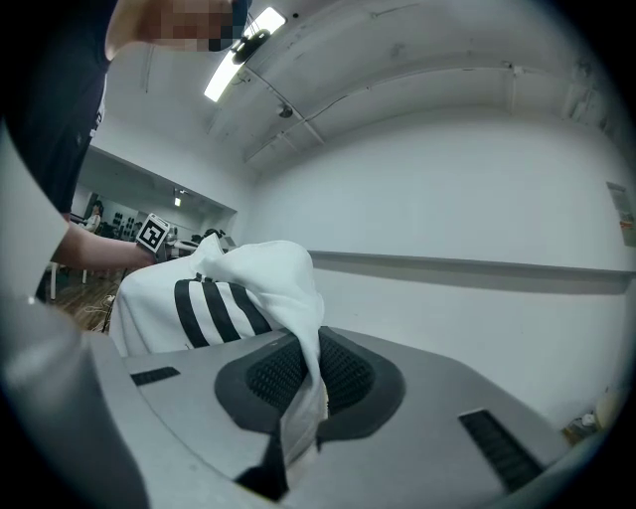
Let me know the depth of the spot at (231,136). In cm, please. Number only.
216.6
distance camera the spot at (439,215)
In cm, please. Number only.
86.2
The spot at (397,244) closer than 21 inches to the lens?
No
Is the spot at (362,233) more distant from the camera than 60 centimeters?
Yes
